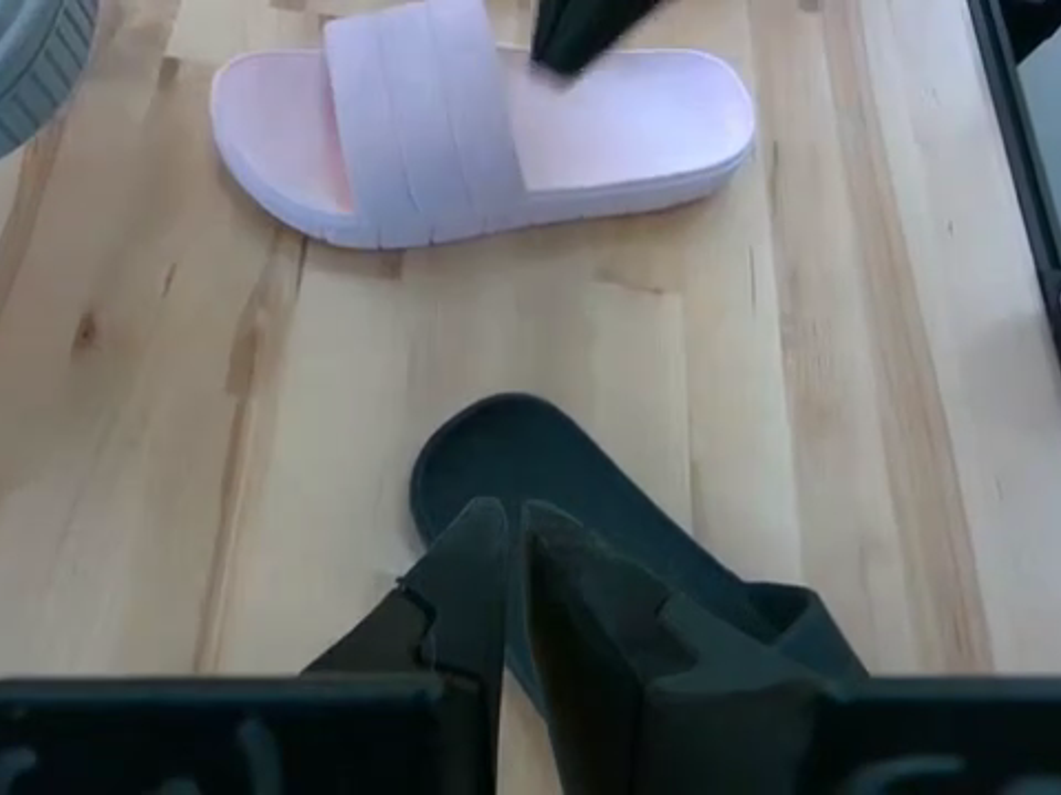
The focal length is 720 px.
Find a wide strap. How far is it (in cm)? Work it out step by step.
Position in the image: (414, 67)
Edges: (342, 138), (504, 106)
Span in the image = sqrt((504 - 342)^2 + (138 - 106)^2) = 165 px
True span: about 6.7 cm
Depth = focal length * true span / span in the image = 720 * 6.7 / 165 = 29.2 cm
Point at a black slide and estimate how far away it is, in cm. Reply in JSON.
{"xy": [513, 453], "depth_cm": 27.3}
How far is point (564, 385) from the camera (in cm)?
31.3
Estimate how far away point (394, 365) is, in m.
0.307
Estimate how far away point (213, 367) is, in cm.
29.8
